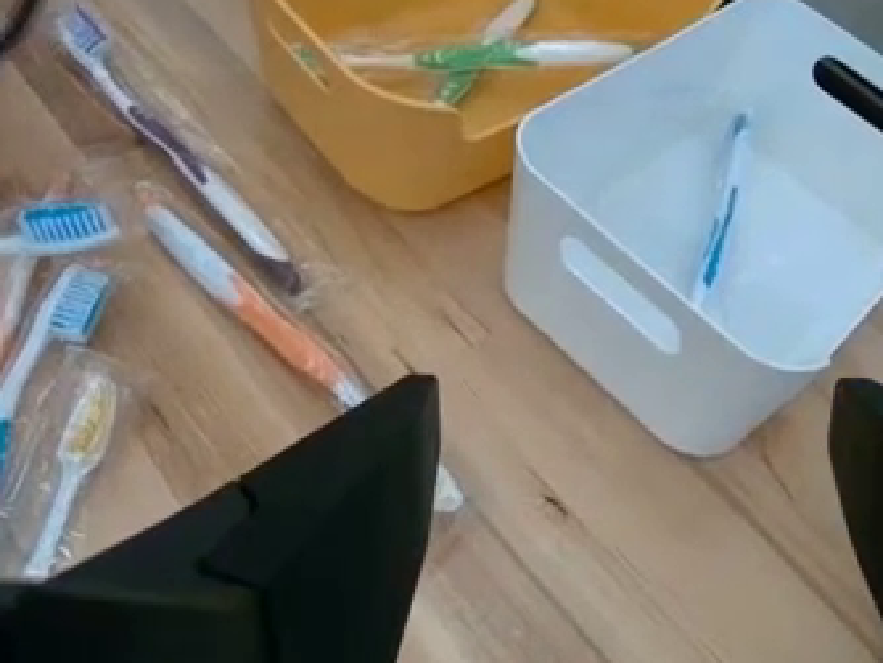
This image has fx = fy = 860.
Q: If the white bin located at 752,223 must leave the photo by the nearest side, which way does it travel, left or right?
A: right
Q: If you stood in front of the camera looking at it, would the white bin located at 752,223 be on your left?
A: yes
